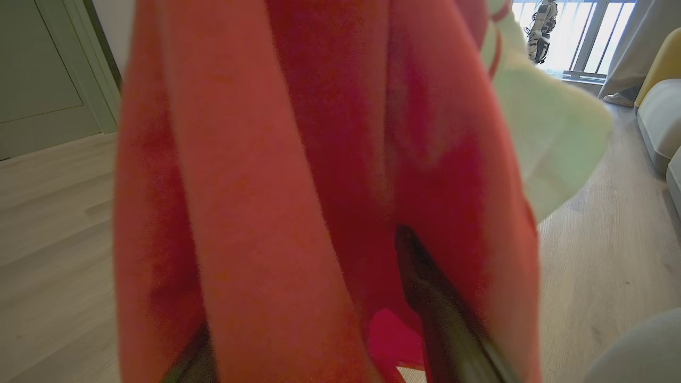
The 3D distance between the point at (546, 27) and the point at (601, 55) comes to 0.70 m.
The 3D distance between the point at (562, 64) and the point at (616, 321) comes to 3.00 m.
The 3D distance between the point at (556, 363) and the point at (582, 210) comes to 0.69 m.
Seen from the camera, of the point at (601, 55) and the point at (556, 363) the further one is the point at (601, 55).
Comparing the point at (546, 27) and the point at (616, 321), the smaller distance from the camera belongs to the point at (616, 321).
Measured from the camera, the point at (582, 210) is 0.97 m away.
